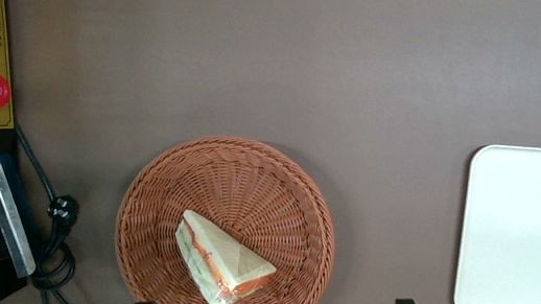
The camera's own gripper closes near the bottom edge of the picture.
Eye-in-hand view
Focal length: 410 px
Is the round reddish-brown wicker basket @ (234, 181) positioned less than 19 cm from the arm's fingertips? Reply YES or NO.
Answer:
NO
